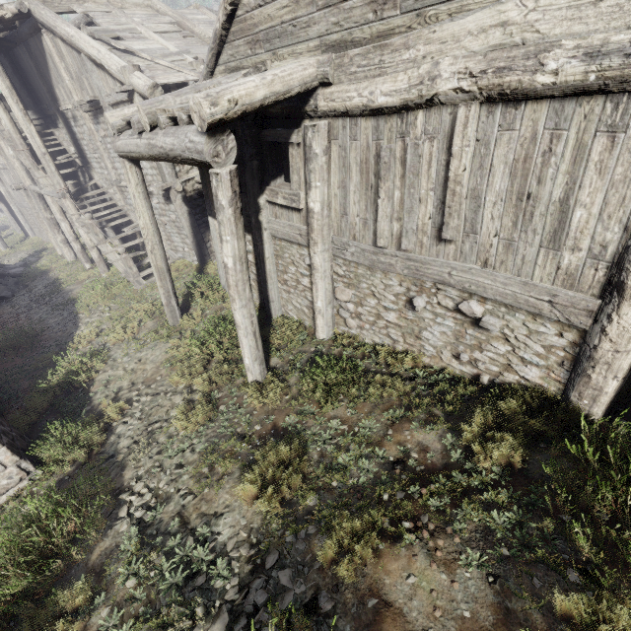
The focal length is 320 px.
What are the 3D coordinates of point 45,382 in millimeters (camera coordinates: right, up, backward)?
(-8039, -1984, -9406)

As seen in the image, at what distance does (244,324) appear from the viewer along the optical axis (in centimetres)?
601

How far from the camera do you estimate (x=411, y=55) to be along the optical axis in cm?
412

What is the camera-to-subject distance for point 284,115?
6.14 meters

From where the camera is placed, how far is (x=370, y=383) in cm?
600

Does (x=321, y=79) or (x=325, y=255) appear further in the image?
(x=325, y=255)

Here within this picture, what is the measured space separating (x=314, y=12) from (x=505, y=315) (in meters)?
5.46

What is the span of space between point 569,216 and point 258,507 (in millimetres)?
5330

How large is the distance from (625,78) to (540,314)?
99.3 inches

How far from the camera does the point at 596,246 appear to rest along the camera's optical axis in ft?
11.6

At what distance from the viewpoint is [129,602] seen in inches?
148

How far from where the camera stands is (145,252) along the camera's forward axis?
1548 centimetres

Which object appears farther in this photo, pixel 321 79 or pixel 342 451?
pixel 321 79

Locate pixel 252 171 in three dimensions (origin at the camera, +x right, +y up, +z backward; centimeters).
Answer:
(-141, 326, -712)

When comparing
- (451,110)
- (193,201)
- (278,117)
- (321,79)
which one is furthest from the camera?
(193,201)

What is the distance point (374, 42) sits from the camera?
449 centimetres

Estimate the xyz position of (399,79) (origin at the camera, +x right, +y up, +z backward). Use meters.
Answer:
(1.14, 3.20, -4.27)

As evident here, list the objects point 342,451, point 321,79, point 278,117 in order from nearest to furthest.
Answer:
point 342,451, point 321,79, point 278,117

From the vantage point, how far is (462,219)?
14.6 feet

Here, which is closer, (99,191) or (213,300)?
(213,300)

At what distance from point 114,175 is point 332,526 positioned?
16.4 meters

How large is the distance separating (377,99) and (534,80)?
6.63ft

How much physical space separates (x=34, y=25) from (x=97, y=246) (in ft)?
26.5
